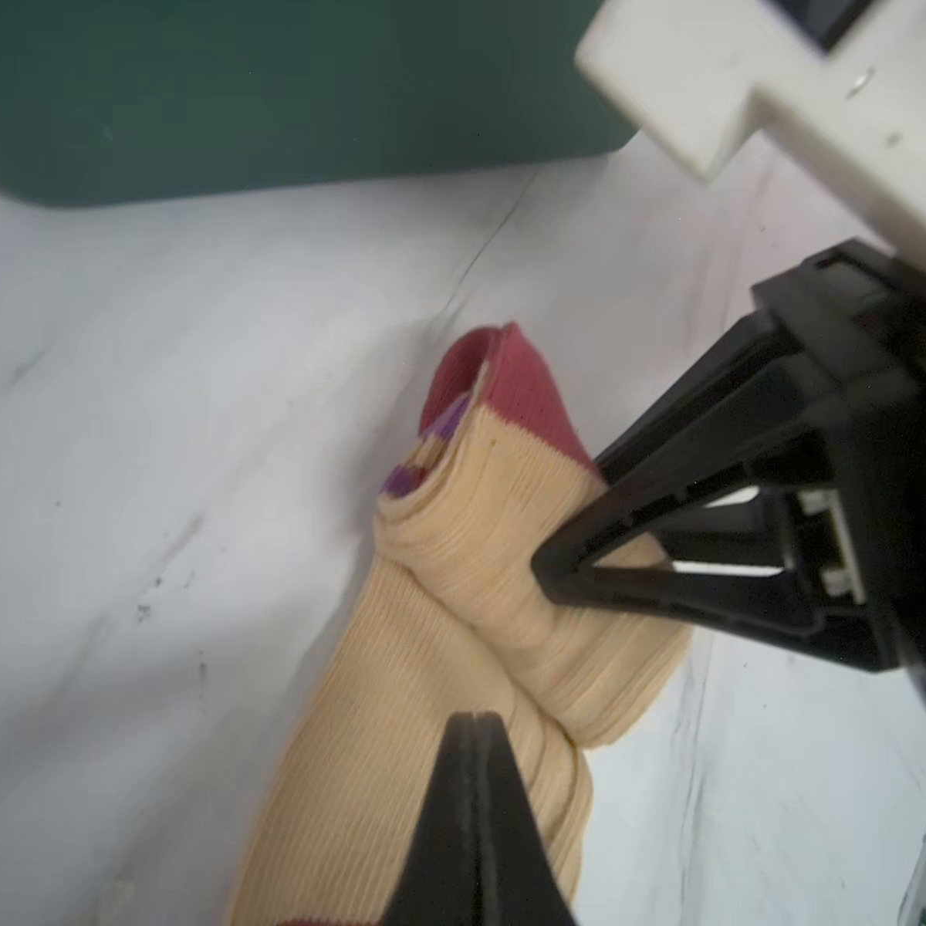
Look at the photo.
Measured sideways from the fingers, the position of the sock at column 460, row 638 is 0.3 cm to the left.
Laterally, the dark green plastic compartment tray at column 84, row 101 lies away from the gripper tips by 8.3 cm to the left.
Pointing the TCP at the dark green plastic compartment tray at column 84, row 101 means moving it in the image up.
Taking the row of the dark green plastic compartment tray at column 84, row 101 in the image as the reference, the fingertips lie below it.
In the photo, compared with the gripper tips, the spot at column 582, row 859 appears lower.
